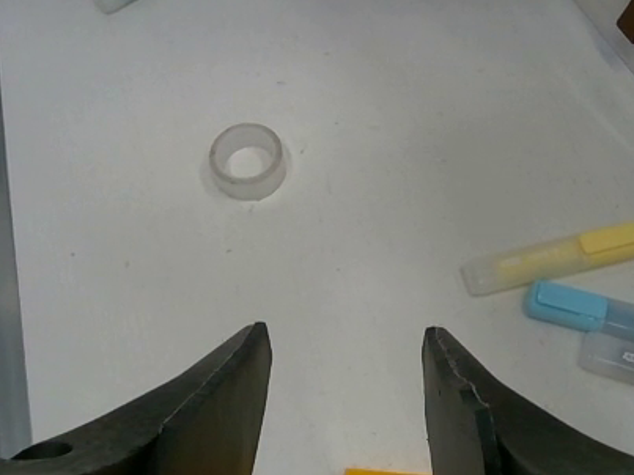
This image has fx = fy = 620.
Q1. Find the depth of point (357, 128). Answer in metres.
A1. 0.446 metres

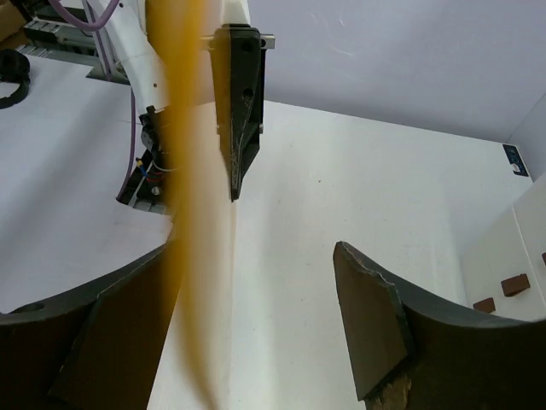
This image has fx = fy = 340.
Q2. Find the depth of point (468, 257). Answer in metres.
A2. 0.585 metres

